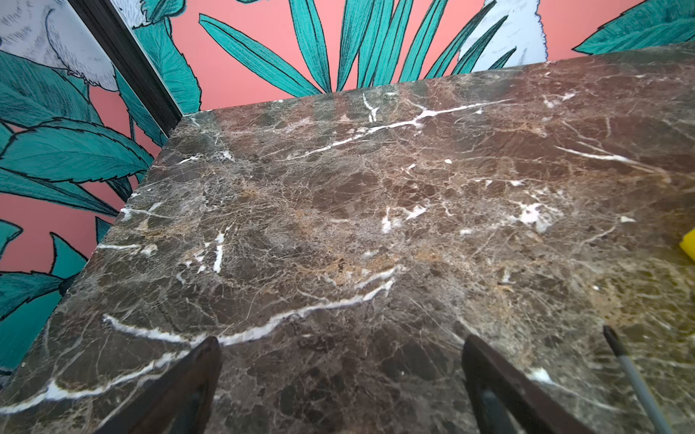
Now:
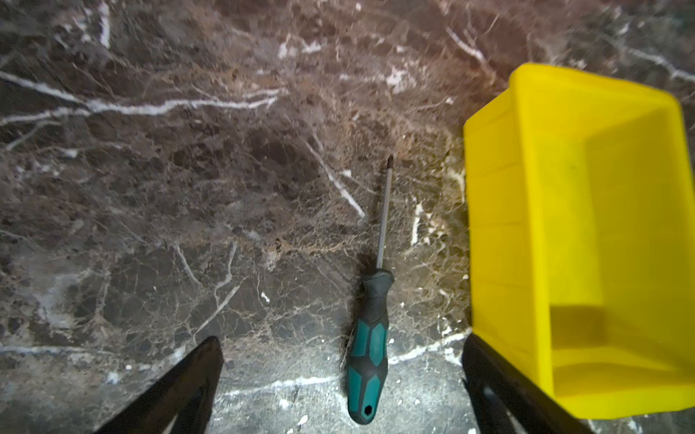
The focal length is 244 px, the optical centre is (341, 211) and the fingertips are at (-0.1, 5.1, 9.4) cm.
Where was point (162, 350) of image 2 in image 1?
out of view
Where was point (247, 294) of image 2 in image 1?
out of view
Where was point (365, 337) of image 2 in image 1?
out of view
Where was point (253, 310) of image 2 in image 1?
out of view
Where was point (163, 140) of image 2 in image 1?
[268, 374]
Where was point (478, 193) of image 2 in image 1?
out of view
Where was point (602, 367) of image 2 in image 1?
out of view
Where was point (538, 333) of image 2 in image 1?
out of view
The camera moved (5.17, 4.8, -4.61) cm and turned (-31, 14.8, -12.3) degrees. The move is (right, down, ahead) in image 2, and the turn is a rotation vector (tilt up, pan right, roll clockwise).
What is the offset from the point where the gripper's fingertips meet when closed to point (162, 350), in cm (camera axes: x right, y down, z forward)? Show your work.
Match in image 1: out of view, so can't triangulate
Depth ≈ 18.3 cm
Right of the camera ≈ -13.5 cm
Down from the camera ≈ 9.8 cm
Offset = (right, down, depth) − fingertips = (-13.5, 9.8, 18.3) − (-0.1, 5.1, 9.4) = (-13.4, 4.7, 8.9) cm
Between the fingers? no
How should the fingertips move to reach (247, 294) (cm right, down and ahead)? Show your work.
Match in image 1: out of view, so can't triangulate
Depth ≈ 20.0 cm
Right of the camera ≈ -7.8 cm
Down from the camera ≈ 6.4 cm
Offset = (right, down, depth) − fingertips = (-7.8, 6.4, 20.0) − (-0.1, 5.1, 9.4) = (-7.7, 1.3, 10.6) cm
Between the fingers? no
